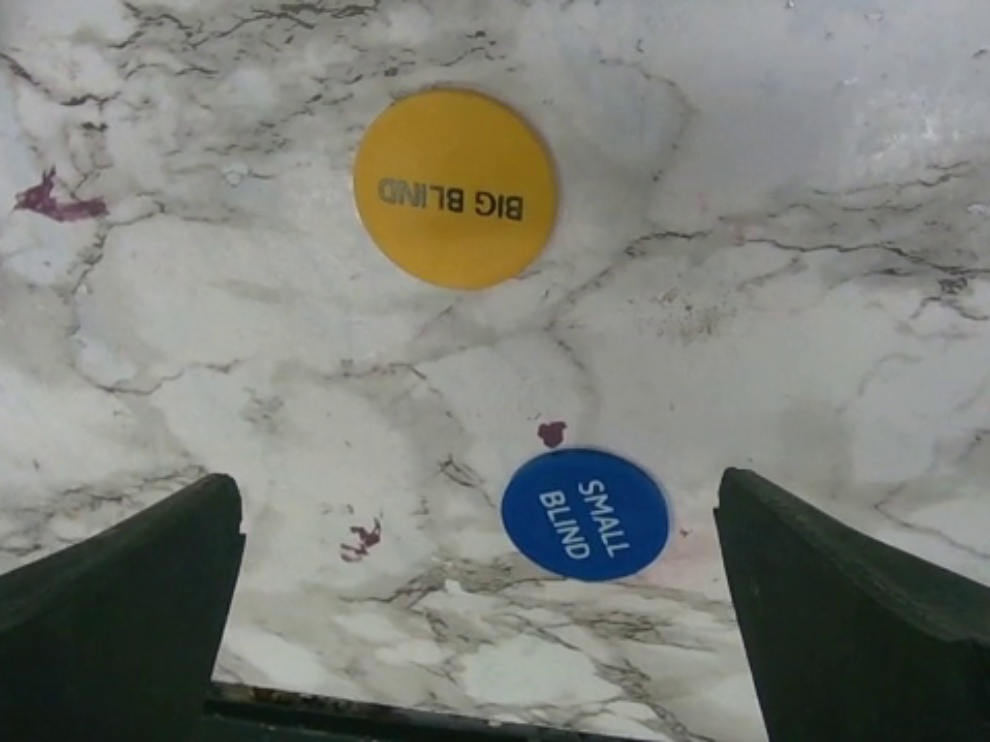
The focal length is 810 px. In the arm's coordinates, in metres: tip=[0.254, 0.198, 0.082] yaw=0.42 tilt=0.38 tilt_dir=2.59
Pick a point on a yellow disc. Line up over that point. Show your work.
Yellow disc: at (455, 191)
Where the gripper would land: (547, 321)
Gap right in the image ≈ -0.021 m
Gap up in the image ≈ 0.034 m
Image right, in the arm's axes = (cos(yaw), sin(yaw)) = (cos(0.42), sin(0.42)) = (0.913, 0.408)
Image up, in the arm's axes = (-sin(yaw), cos(yaw)) = (-0.408, 0.913)
Move = gap right * image right + gap up * image up = -0.021 * (0.913, 0.408) + 0.034 * (-0.408, 0.913) = (-0.033, 0.022) m
Target = tip + move = (0.254, 0.198) + (-0.033, 0.022) = (0.221, 0.220) m
Length of the move = sqrt((-0.033)^2 + 0.022^2) = 0.040 m
Lined up already (within 0.02 m)? 0.040 >= 0.02, so no
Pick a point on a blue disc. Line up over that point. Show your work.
Blue disc: at (583, 511)
Where the gripper would land: (547, 321)
Gap right in the image ≈ 0.012 m
Gap up in the image ≈ -0.060 m
Image right, in the arm's axes = (cos(yaw), sin(yaw)) = (cos(0.42), sin(0.42)) = (0.913, 0.408)
Image up, in the arm's axes = (-sin(yaw), cos(yaw)) = (-0.408, 0.913)
Move = gap right * image right + gap up * image up = 0.012 * (0.913, 0.408) + (-0.060) * (-0.408, 0.913) = (0.035, -0.050) m
Target = tip + move = (0.254, 0.198) + (0.035, -0.050) = (0.289, 0.148) m
Length of the move = sqrt(0.035^2 + (-0.050)^2) = 0.061 m
Lined up already (within 0.02 m)? 0.061 >= 0.02, so no
